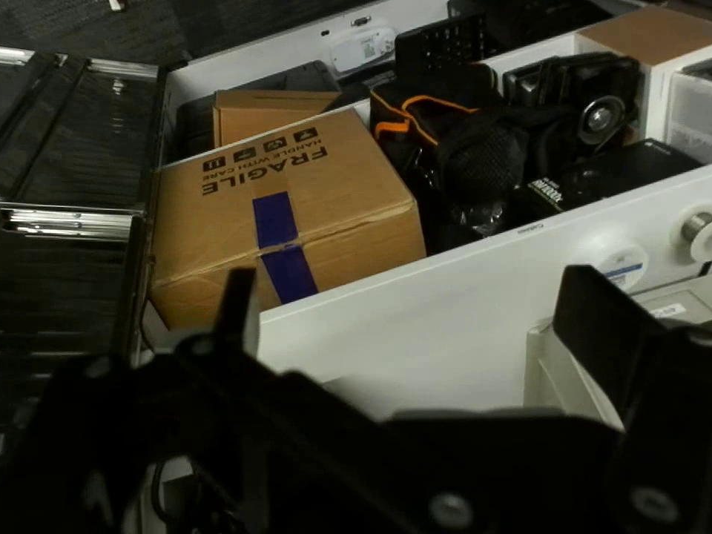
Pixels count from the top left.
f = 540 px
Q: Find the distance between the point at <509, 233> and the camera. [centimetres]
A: 58.9 centimetres, roughly.
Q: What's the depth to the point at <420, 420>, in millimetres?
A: Approximately 95 millimetres.
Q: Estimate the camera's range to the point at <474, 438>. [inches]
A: Its depth is about 3.6 inches.
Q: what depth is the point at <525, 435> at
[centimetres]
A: It's 9.2 centimetres away.
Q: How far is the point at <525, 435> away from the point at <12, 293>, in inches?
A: Close to 21.3 inches.
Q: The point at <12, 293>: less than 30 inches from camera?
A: Yes
